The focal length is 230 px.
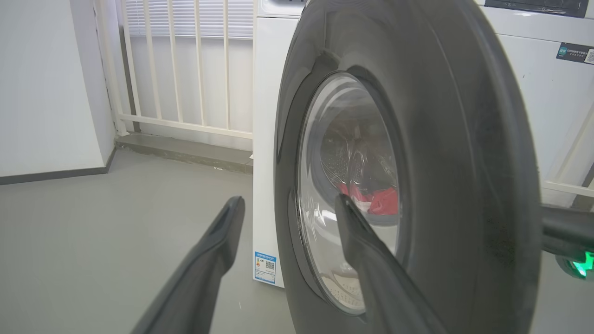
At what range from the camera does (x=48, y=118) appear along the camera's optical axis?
3.815 feet

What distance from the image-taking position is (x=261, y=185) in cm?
56.7

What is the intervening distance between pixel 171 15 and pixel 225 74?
0.45m

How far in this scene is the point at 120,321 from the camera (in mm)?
576

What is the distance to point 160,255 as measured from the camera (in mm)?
810

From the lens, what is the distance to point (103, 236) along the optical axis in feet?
2.88

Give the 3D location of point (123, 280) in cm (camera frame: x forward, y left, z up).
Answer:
(69.9, 55.3, -32.3)

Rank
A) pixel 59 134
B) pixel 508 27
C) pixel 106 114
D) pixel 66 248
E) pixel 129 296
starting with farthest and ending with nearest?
pixel 106 114 > pixel 59 134 > pixel 66 248 > pixel 129 296 > pixel 508 27

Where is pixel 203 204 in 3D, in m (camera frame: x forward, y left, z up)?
(1.160, 0.481, -0.132)

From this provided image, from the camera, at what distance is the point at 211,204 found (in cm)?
115.5

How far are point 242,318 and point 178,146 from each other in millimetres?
1369

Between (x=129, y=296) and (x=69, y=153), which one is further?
(x=69, y=153)

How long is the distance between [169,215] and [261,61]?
88.6 centimetres

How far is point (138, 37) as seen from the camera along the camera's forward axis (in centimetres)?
137.5

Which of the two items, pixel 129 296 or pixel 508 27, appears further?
pixel 129 296

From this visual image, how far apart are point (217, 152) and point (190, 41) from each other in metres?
0.69

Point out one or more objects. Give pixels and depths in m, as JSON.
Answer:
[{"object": "white railing", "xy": [200, 69], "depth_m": 1.377}]

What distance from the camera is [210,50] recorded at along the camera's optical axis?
1322mm
